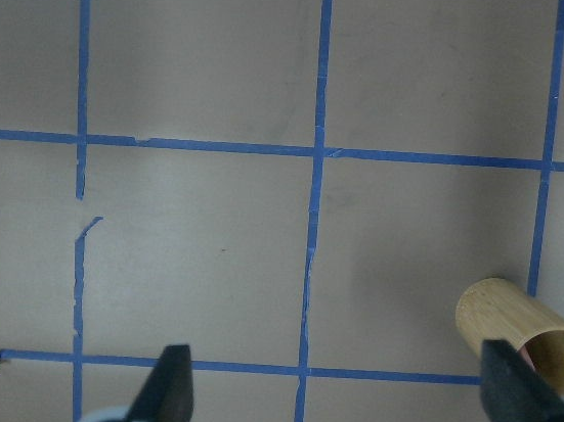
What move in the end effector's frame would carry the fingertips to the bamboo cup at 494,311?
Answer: right by 17.0 cm, down by 9.4 cm, forward by 27.4 cm
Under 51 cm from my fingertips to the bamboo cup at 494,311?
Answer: yep
